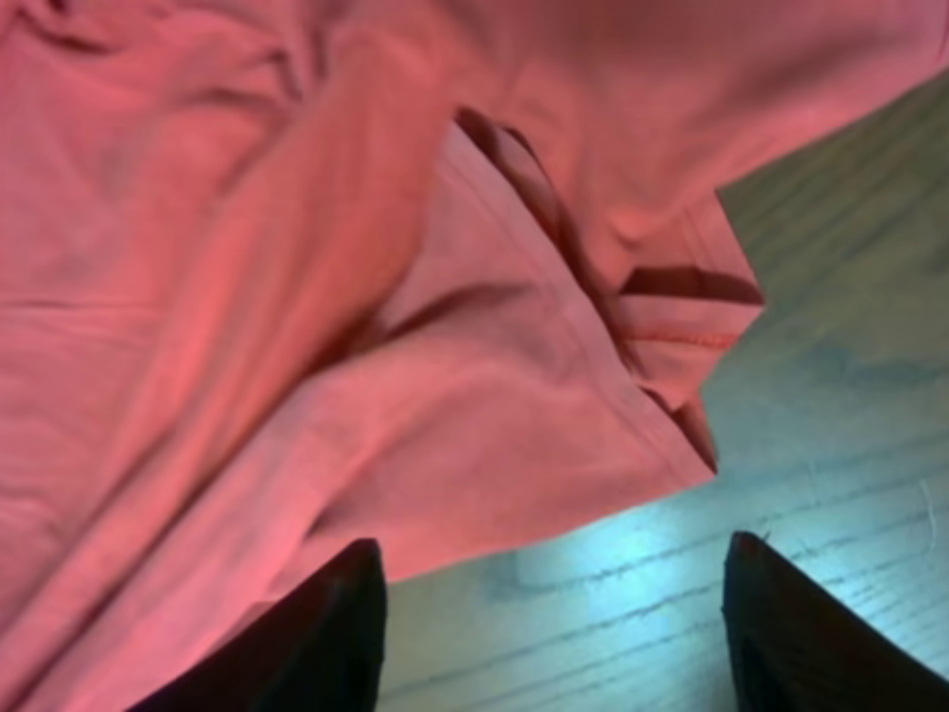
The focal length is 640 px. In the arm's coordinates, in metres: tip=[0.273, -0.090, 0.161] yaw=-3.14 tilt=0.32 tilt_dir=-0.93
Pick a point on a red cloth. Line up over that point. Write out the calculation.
Red cloth: at (315, 325)
Going straight down, the gripper lands at: (633, 371)
Gap right in the image ~ -0.137 m
Gap up in the image ~ 0.014 m
Image right, in the arm's axes = (cos(yaw), sin(yaw)) = (cos(-3.14), sin(-3.14)) = (-1.000, -0.002)
Image up, in the arm's axes = (-sin(yaw), cos(yaw)) = (0.002, -1.000)
Move = gap right * image right + gap up * image up = -0.137 * (-1.000, -0.002) + 0.014 * (0.002, -1.000) = (0.137, -0.014) m
Goal = tip + move = (0.273, -0.090) + (0.137, -0.014) = (0.410, -0.104) m
Distance to move = sqrt(0.137**2 + (-0.014)**2) = 0.138 m
Lined up before moving (within 0.02 m)? 0.138 >= 0.02, so no
